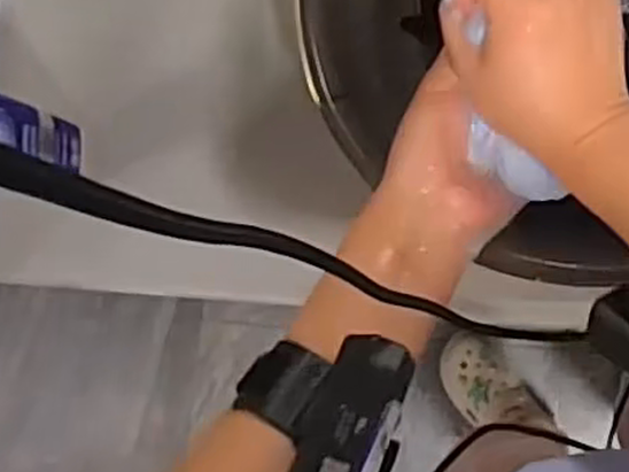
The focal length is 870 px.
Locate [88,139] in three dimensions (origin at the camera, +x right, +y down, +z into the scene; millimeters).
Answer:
(-151, -68, 635)

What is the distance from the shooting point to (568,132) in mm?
392

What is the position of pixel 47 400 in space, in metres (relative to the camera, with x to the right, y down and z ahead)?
(-0.309, 0.192, 1.142)

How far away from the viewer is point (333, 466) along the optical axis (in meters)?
0.356

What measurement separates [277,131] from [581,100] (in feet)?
1.075

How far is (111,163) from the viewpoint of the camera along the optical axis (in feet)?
2.054

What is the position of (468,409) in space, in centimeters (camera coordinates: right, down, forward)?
(24.7, 27.2, 137.4)

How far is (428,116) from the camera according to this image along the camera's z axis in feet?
1.436

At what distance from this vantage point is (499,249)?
564mm

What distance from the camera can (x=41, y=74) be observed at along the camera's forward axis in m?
0.665

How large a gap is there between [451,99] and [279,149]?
0.863ft

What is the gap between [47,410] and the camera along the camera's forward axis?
1.144 meters

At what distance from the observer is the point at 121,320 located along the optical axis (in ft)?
4.260

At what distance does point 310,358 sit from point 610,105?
18.4 centimetres

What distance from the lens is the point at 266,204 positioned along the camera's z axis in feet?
2.223
